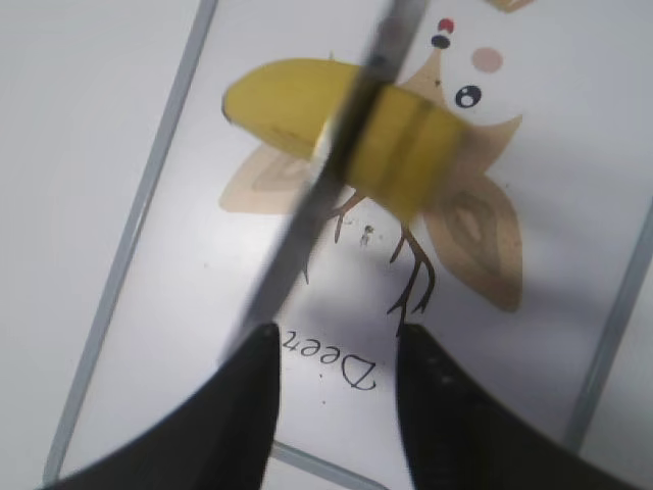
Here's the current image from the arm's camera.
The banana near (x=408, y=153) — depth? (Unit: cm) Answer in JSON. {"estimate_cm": 19.2}
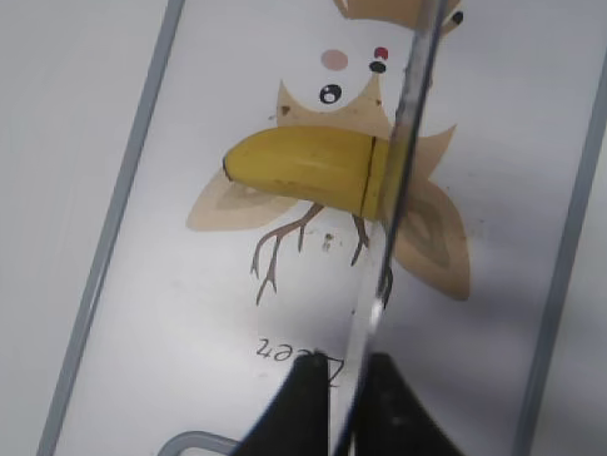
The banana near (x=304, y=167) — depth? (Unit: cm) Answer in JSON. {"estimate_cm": 27.0}
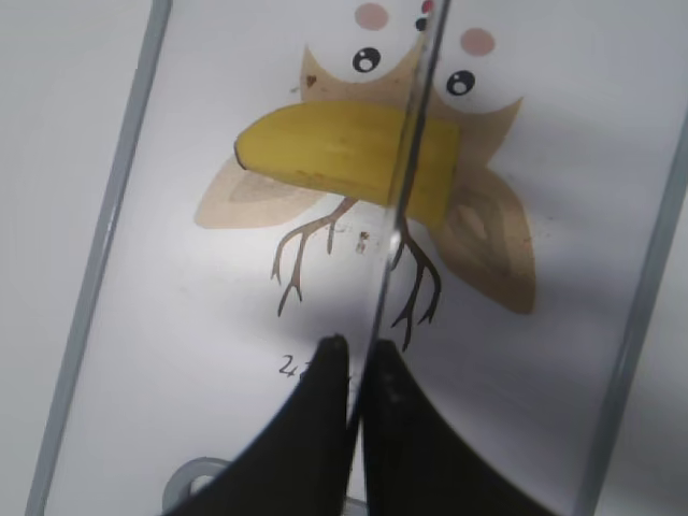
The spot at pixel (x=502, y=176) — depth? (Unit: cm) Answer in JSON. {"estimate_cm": 20.8}
